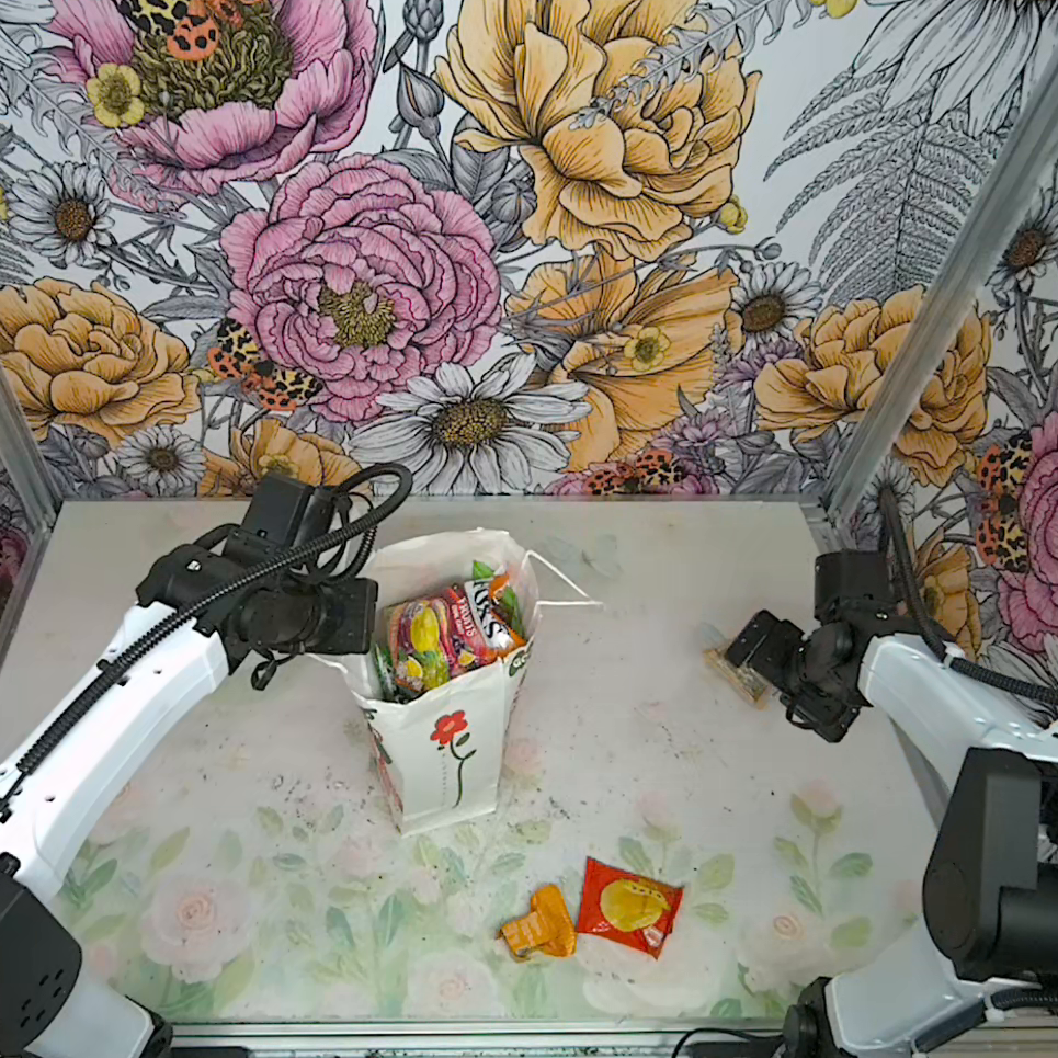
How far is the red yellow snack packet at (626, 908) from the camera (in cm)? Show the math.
Endpoints: (578, 893), (674, 923)
Actual size ~ 9.8 cm
Size in the image = sqrt((674 - 578)**2 + (923 - 893)**2) = 101 px
Focal length ~ 830 px
Distance = focal length * actual size / size in the image = 830 * 9.8 / 101 = 80.5 cm
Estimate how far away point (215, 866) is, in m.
0.890
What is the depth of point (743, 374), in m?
1.113
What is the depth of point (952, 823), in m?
0.506
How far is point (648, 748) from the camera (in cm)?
99.0
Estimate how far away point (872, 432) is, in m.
1.162
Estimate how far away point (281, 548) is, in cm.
59.7
